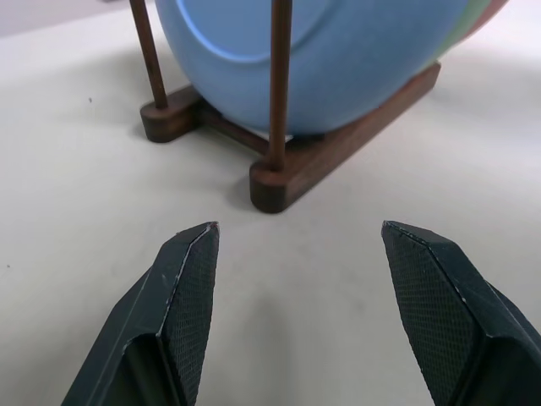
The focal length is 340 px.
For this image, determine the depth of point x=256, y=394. Roughly 10.8 cm.
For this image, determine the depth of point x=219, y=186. Roughly 18.6 cm.
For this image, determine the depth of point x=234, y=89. Roughly 16.3 cm.
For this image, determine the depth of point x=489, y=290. Roughly 6.5 cm.
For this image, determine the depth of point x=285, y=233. Roughly 16.6 cm.
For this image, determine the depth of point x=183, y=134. Roughly 21.7 cm.
